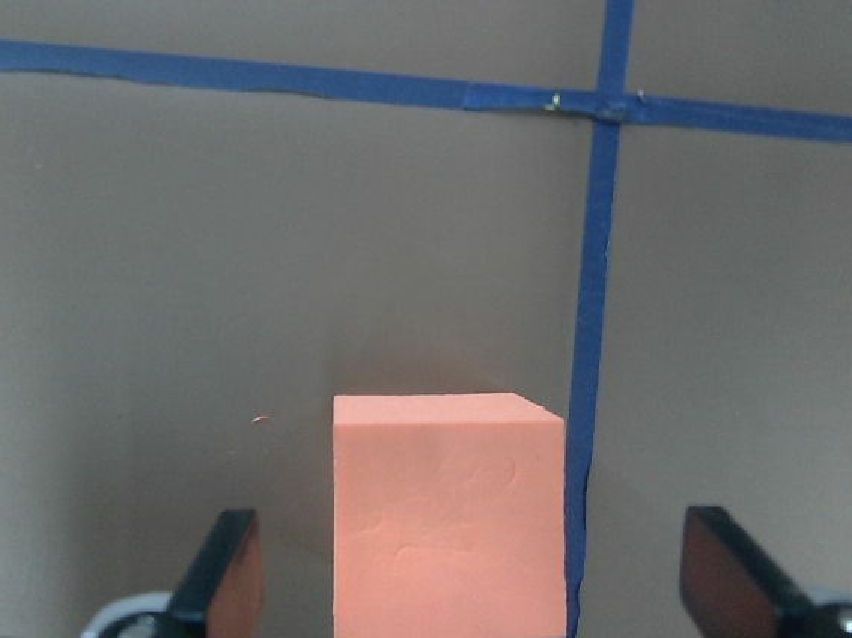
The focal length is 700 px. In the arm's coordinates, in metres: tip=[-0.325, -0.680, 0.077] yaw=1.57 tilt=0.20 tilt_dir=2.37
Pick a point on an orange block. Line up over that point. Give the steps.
Orange block: at (447, 482)
Going straight down, the gripper lands at: (452, 502)
Gap right in the image: about -0.001 m
Gap up in the image: about 0.006 m
Image right, in the arm's axes = (cos(yaw), sin(yaw)) = (cos(1.57), sin(1.57)) = (0.001, 1.000)
Image up, in the arm's axes = (-sin(yaw), cos(yaw)) = (-1.000, 0.001)
Move = gap right * image right + gap up * image up = -0.001 * (0.001, 1.000) + 0.006 * (-1.000, 0.001) = (-0.006, -0.001) m
Goal = tip + move = (-0.325, -0.680) + (-0.006, -0.001) = (-0.331, -0.681) m
Length of the move = sqrt((-0.006)^2 + (-0.001)^2) = 0.006 m
Lined up to begin with (within 0.02 m)? 0.006 < 0.02, so yes
